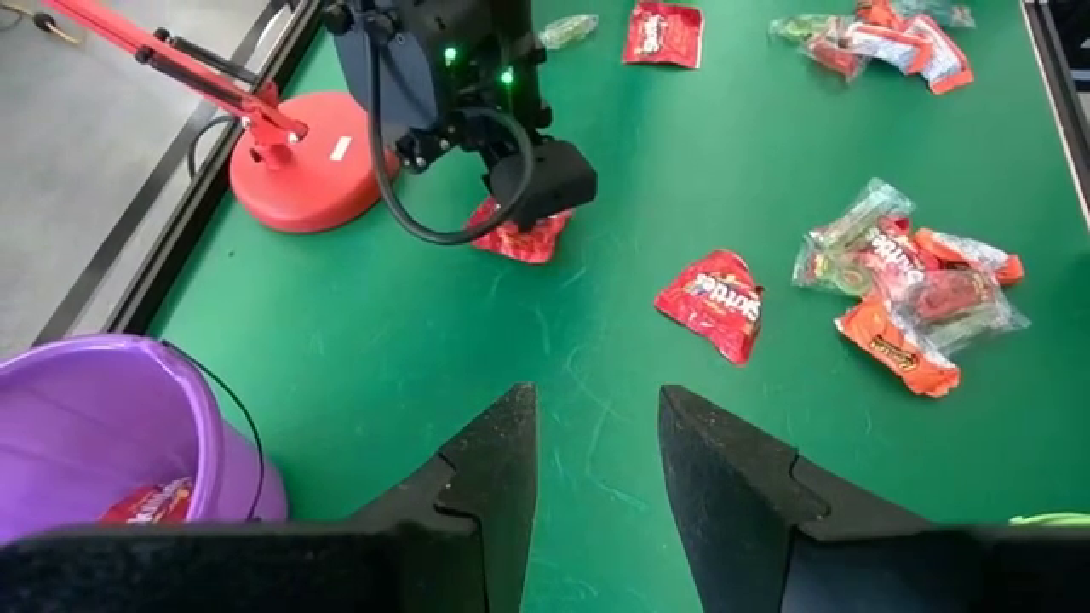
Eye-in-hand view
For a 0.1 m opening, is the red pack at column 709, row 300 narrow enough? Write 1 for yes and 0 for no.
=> 1
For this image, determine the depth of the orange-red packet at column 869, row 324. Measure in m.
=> That's 0.375 m.
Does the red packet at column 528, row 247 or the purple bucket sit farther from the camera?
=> The red packet is the more distant one.
